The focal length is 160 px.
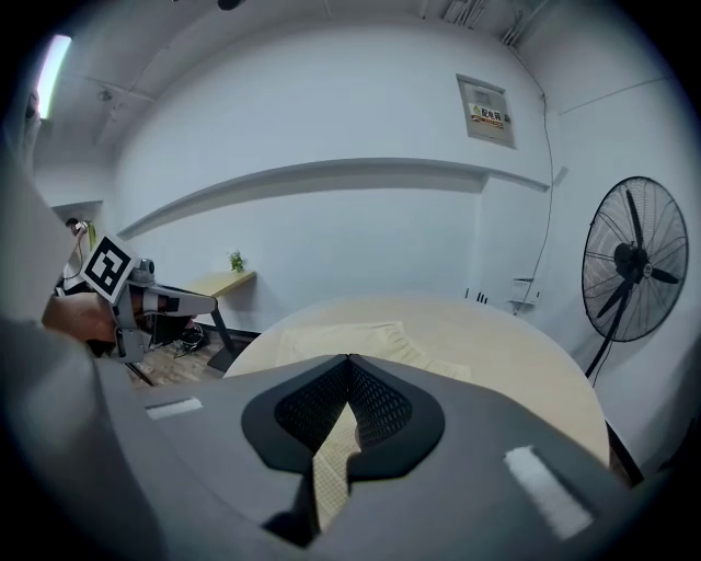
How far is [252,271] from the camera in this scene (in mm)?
1289

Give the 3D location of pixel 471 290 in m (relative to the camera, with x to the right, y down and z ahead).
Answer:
(0.937, 0.121, 1.141)

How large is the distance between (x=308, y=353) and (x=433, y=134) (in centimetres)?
125.9

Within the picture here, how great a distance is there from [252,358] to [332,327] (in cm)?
25.7

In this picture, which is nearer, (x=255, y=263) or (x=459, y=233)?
(x=459, y=233)

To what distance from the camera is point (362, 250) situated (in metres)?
1.158

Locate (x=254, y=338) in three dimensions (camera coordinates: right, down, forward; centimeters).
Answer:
(-98.7, 63.2, 147.9)

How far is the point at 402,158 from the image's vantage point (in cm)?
82.9

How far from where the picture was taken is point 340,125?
78.9cm

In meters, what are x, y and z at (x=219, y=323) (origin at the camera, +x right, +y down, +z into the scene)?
(-1.094, 0.398, 1.126)

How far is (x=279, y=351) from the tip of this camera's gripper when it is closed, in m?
0.402

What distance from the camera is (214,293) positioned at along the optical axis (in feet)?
2.854

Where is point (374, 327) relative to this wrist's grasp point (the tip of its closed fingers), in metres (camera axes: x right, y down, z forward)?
(0.076, 0.111, 0.405)

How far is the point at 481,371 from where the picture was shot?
0.297 m

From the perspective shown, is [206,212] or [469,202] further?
[206,212]

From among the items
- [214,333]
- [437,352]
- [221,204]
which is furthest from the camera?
[214,333]

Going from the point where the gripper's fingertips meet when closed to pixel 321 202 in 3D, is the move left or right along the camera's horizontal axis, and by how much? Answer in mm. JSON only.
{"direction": "left", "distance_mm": 207}

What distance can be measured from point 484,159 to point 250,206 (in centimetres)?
169.7

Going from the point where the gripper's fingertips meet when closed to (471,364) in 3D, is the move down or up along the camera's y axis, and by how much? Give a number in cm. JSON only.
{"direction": "down", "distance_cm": 16.4}

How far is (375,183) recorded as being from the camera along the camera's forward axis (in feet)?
3.335

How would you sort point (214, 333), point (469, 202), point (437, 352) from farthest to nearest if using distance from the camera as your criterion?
point (214, 333)
point (469, 202)
point (437, 352)

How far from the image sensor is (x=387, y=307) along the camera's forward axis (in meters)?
0.642

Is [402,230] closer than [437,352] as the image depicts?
No

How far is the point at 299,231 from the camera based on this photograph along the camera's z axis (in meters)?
1.160

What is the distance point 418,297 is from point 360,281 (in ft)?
1.852

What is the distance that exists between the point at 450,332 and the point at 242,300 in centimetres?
163.6

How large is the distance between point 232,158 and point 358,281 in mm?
1304
